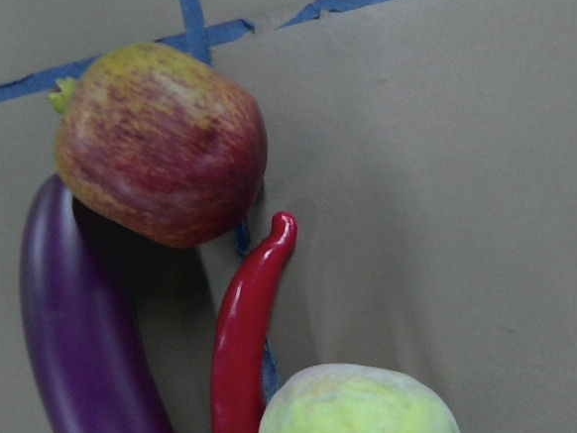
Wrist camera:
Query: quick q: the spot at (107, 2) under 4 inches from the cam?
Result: nope
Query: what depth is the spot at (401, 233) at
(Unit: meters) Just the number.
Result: 0.208
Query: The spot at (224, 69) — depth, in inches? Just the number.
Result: 8.6
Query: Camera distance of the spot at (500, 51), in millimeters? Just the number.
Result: 208
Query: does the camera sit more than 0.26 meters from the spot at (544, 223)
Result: nope
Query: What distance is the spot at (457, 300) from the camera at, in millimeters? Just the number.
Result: 205
